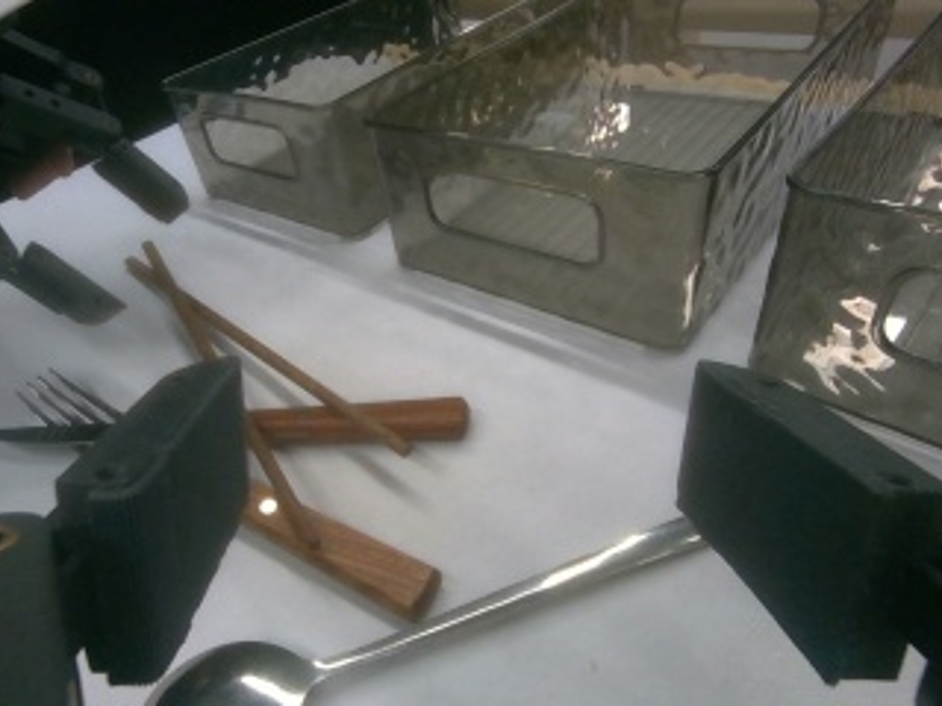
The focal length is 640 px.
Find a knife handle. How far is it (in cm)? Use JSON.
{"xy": [381, 572], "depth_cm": 18.7}
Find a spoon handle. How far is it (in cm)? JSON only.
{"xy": [672, 536], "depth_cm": 19.2}
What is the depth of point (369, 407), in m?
0.240
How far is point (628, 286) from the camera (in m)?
0.239
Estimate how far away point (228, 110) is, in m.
0.359
